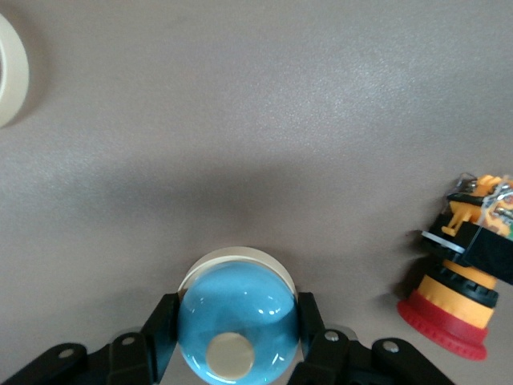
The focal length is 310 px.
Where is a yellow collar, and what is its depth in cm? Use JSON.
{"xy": [455, 301], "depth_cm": 12.8}
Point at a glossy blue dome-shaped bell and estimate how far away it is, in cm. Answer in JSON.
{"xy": [237, 325], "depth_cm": 12.4}
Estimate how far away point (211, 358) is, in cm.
12.1
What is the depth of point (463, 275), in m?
0.131
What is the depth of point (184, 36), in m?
0.143
